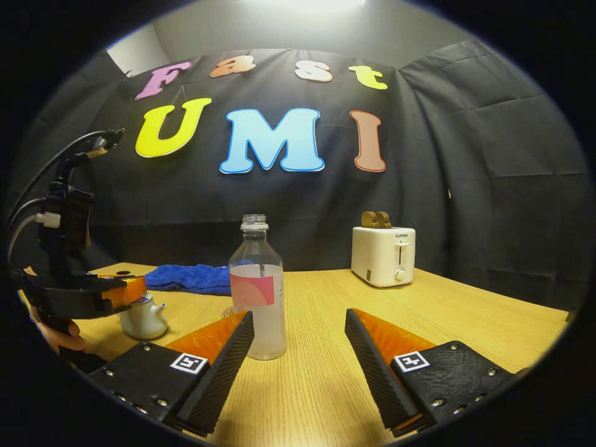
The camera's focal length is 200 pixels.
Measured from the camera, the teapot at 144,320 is 17.1 cm away.
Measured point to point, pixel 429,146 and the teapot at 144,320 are 104.4 cm apart.
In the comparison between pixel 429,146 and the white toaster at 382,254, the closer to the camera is the white toaster at 382,254.
